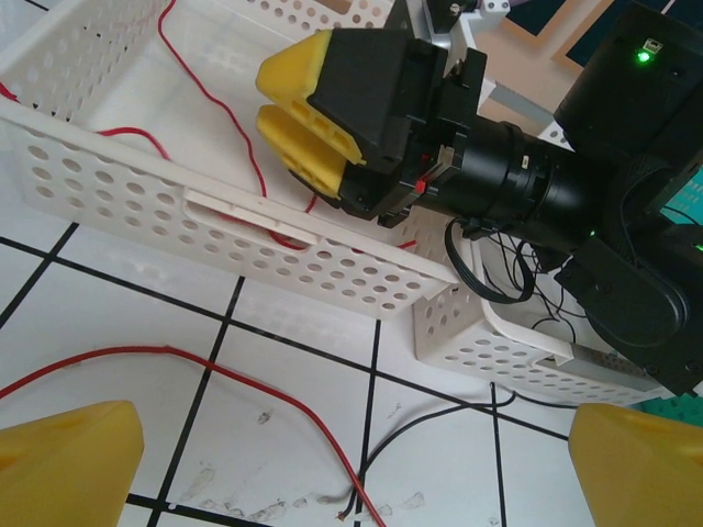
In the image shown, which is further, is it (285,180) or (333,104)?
(285,180)

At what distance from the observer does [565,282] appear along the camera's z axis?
22.0cm

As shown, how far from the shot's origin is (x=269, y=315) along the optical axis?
273 millimetres

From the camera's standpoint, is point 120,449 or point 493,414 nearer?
point 120,449

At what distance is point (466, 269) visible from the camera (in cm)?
23.9

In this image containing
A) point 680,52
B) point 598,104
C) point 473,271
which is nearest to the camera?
point 680,52

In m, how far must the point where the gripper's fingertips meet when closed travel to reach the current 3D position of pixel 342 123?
0.132

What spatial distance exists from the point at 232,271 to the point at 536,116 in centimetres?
35.6

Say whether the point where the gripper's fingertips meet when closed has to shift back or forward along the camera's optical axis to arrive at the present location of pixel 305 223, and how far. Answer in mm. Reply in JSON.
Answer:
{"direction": "forward", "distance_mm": 122}

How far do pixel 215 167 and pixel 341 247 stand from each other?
0.139m

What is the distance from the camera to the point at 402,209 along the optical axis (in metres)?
0.236

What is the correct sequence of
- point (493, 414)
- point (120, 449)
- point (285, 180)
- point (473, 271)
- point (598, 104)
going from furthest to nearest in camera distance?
point (285, 180) → point (493, 414) → point (473, 271) → point (598, 104) → point (120, 449)

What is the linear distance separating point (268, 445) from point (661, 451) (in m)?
0.197

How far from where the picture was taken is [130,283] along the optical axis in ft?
0.802

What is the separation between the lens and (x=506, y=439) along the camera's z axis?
0.991ft

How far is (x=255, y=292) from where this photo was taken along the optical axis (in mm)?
278

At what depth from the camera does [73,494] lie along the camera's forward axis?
73 millimetres

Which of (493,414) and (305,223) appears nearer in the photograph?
(305,223)

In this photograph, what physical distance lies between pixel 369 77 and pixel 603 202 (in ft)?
0.425

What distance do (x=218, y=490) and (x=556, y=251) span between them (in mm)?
217

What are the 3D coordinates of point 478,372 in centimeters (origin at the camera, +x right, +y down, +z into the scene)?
(9.1, 7.6, 30.7)

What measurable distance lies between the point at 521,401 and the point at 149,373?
260 millimetres

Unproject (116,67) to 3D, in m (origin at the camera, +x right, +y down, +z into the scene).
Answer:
(-0.167, -0.143, 0.309)

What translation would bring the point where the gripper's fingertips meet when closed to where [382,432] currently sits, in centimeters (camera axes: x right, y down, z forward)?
(1.9, 6.7, 17.0)

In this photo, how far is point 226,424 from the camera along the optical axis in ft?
0.744

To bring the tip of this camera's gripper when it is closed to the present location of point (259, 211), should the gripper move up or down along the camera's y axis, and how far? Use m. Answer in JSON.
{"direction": "up", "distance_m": 0.060}

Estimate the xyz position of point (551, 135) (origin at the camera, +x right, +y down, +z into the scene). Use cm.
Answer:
(21.7, -14.0, 46.3)
